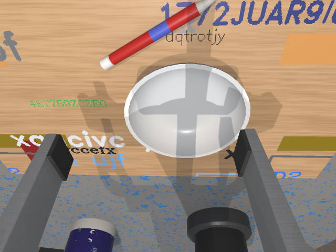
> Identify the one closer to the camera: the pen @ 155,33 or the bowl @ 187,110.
The pen.
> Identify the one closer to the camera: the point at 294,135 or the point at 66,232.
The point at 294,135.
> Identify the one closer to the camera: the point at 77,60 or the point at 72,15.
The point at 72,15.
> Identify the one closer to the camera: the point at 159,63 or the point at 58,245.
The point at 159,63.
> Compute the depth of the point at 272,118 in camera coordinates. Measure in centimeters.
Estimated at 18.7 cm.
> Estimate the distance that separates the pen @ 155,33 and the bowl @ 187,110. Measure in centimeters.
roughly 6.6 cm
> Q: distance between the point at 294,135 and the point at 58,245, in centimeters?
That's roughly 45.5 cm.
